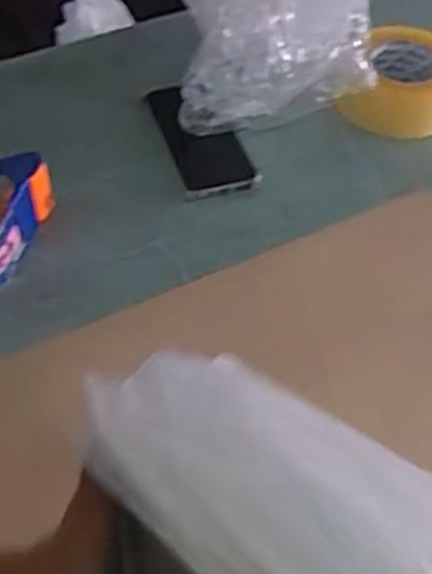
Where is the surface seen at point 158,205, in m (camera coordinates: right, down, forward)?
(-0.060, -0.084, 0.845)

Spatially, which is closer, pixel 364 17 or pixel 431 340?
pixel 431 340

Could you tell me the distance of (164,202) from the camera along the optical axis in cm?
84.8

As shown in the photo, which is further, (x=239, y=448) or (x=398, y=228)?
(x=398, y=228)

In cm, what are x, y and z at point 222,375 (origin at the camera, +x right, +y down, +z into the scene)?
(0.3, 4.2, 37.3)

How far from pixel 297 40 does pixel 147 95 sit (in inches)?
7.00

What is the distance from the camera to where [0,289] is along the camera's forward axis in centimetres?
76.3

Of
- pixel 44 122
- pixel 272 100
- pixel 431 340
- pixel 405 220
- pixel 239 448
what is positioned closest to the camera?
pixel 239 448

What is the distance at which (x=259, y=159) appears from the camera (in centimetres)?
88.4

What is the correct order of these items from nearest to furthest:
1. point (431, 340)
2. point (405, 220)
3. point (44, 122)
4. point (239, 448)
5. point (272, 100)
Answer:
1. point (239, 448)
2. point (431, 340)
3. point (405, 220)
4. point (272, 100)
5. point (44, 122)

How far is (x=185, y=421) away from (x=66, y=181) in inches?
23.08

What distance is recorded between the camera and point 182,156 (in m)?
0.889

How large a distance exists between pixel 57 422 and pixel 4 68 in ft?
1.860

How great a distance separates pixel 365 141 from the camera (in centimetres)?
91.0

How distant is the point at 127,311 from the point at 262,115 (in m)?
0.283

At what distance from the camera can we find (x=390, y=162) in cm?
89.4

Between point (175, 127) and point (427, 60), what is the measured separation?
31.8cm

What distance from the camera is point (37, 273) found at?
2.594 feet

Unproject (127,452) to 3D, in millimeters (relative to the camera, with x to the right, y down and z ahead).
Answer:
(-36, 67, 317)

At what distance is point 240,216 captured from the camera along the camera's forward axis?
2.771 ft

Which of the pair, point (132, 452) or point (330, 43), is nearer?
point (132, 452)

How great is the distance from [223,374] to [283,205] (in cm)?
51.0

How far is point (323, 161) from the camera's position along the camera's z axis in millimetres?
889
